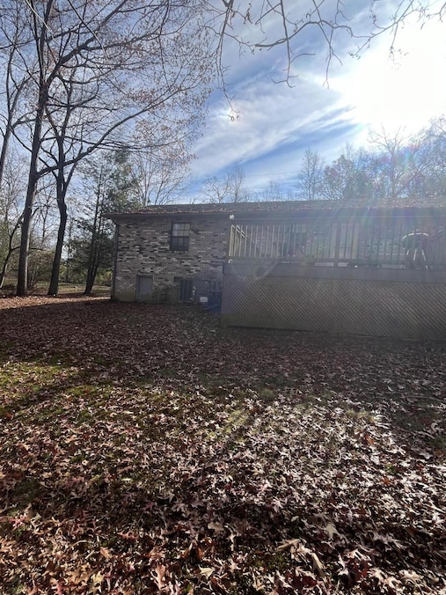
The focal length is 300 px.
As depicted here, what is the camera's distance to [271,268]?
7210 millimetres

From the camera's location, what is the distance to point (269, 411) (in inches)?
146

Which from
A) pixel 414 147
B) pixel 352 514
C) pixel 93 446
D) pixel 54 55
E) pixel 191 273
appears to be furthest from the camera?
pixel 414 147

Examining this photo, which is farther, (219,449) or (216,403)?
(216,403)

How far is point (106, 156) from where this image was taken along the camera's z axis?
18936 mm

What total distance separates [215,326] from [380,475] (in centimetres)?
559

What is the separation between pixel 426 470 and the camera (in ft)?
8.93

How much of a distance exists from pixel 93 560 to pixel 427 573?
6.53ft

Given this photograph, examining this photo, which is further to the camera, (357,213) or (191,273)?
(191,273)

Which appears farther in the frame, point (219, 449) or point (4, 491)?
point (219, 449)

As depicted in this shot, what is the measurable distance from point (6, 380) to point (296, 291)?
5906 mm

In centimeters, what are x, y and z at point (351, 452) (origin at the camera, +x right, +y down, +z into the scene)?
(124, 152, 295)

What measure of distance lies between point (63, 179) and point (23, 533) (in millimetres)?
17771

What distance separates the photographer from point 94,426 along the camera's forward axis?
316 centimetres

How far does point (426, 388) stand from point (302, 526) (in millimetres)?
3402

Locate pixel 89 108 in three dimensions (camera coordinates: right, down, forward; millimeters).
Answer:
(-4992, -6967, 11024)

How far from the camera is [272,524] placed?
2.09 m

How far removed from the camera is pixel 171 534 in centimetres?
196

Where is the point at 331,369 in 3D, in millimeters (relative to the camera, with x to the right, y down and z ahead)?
(1817, 1230, 5179)

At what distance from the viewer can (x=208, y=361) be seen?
17.9ft

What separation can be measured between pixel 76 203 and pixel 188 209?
10087 mm

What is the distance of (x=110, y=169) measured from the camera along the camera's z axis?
64.3 ft

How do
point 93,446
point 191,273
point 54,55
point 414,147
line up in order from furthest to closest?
1. point 414,147
2. point 191,273
3. point 54,55
4. point 93,446
